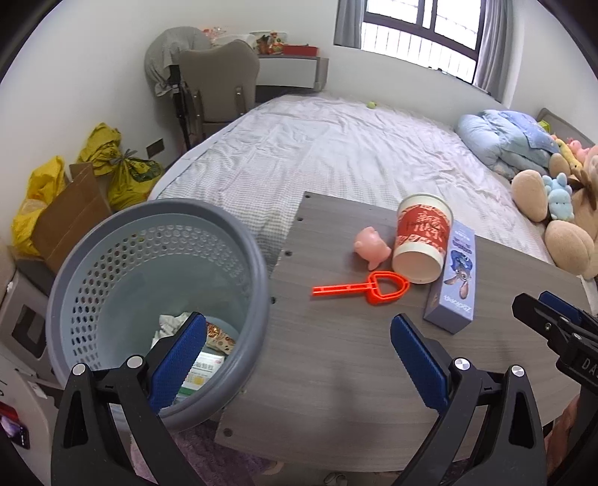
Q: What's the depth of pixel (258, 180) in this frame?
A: roughly 49.6 cm
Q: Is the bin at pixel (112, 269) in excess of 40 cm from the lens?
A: no
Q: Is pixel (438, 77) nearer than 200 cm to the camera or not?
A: yes
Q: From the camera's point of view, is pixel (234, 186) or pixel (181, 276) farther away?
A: pixel (234, 186)
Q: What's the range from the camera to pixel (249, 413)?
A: roughly 13.9 cm
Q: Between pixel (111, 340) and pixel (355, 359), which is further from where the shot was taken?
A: pixel (111, 340)
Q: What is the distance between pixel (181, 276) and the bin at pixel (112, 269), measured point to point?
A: roughly 11.6 cm
